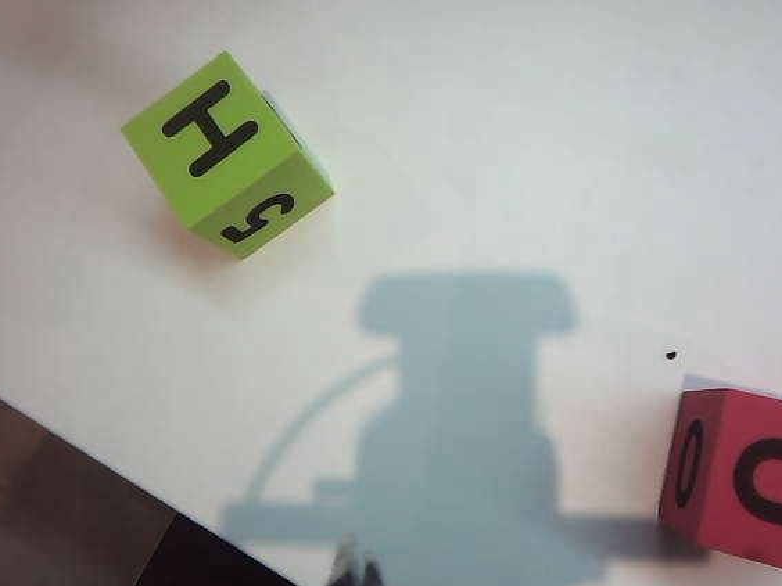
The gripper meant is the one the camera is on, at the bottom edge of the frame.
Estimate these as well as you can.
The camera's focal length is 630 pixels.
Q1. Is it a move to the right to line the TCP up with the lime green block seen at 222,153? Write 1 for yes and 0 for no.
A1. 0

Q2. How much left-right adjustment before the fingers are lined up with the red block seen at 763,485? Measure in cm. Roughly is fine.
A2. Roughly 11 cm to the right.

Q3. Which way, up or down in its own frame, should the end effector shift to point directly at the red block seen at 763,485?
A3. It's down in the gripper's frame.

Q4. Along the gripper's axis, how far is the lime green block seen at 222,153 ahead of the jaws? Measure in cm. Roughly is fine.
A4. It's 17 cm.

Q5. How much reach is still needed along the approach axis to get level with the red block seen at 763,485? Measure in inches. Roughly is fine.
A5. About 3 in, forward only.

